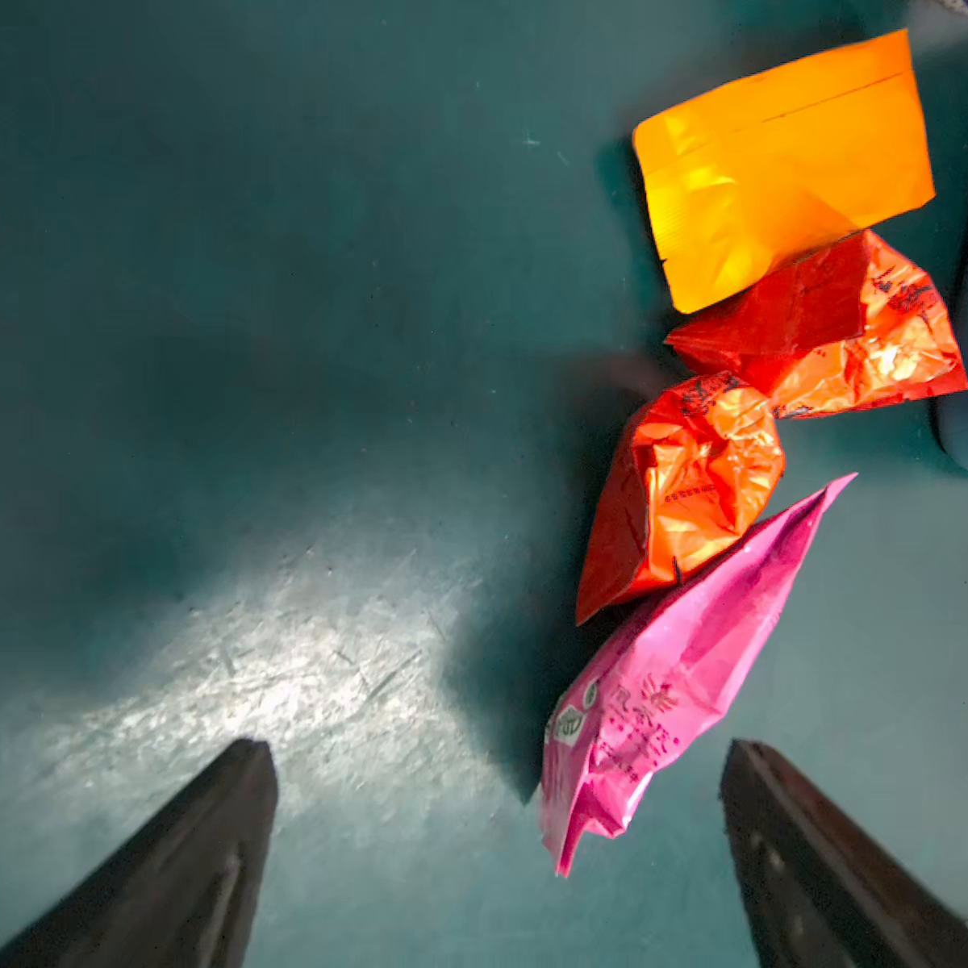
Question: Rotate the picture 90 degrees anticlockwise: which edge, bottom or top, is the pink packet near (657, 687) now closer to?
Answer: Top

Question: Nudging the pink packet near (657, 687) sideways with fingers on its right side in the camera's view: away from the gripper or toward the gripper?
Answer: Toward the gripper

